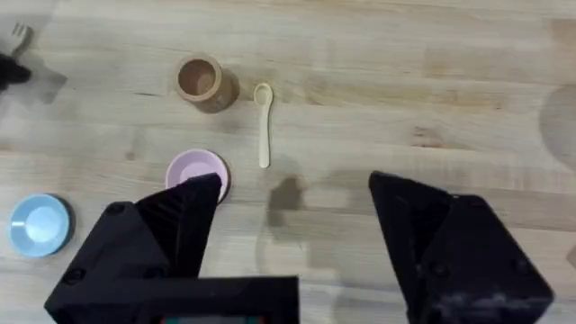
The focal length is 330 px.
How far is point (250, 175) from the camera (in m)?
0.422
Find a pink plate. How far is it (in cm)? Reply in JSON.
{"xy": [196, 162], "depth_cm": 42.2}
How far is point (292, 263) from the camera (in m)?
0.408
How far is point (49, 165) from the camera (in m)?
0.436
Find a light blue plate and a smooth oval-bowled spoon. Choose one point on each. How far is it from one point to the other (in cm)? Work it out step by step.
Light blue plate: at (39, 217), depth: about 42.5 cm
Smooth oval-bowled spoon: at (263, 91), depth: about 43.2 cm
Gap in the image plane: about 33.3 cm
Depth gap = 43.2 - 42.5 = 0.7 cm
Total distance = sqrt(gap in the image plane^2 + depth gap^2) = sqrt(33.3^2 + 0.7^2) = 33.3 cm
